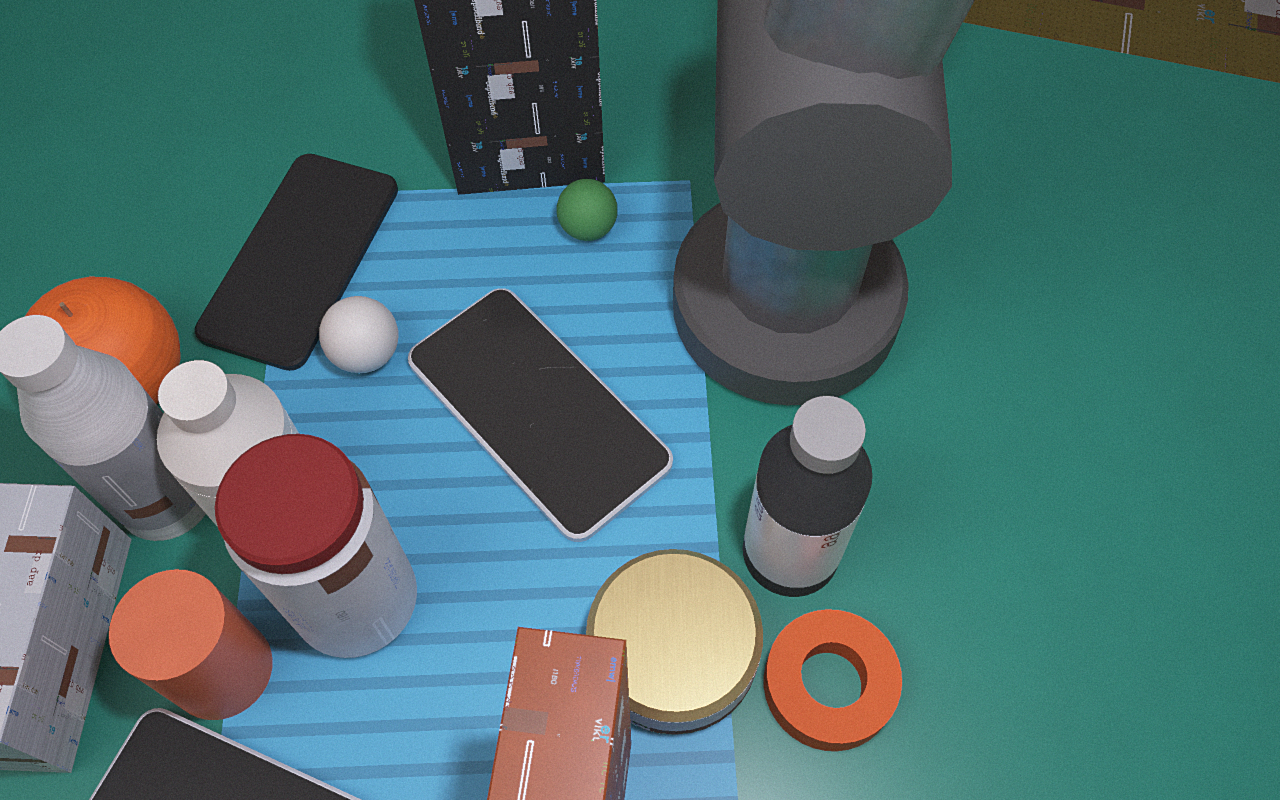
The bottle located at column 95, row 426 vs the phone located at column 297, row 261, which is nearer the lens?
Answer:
the bottle
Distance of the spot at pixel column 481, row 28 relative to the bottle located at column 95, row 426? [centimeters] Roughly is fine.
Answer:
27 cm
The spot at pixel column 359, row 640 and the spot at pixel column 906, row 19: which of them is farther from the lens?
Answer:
the spot at pixel column 359, row 640
